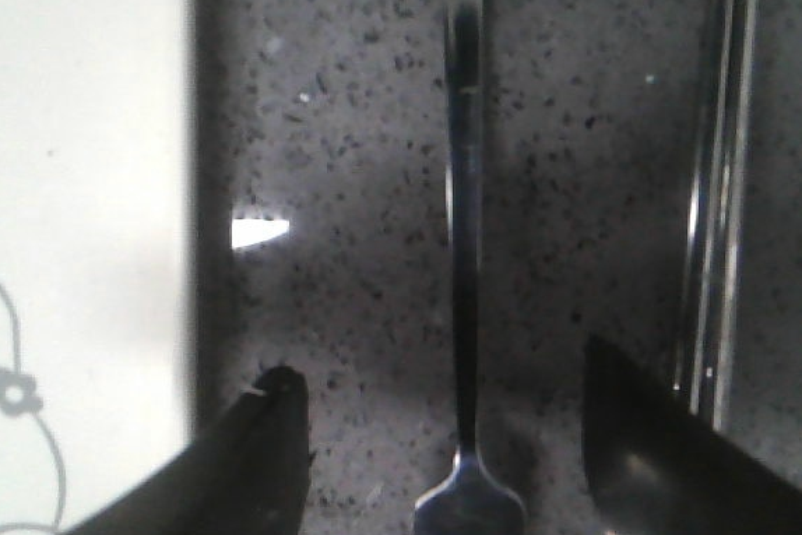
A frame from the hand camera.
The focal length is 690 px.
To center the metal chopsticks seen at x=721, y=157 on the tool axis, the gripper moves six centimetres right and three centimetres up.
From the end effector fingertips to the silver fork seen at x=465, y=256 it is four centimetres.
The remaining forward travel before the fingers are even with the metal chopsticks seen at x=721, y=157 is four centimetres.
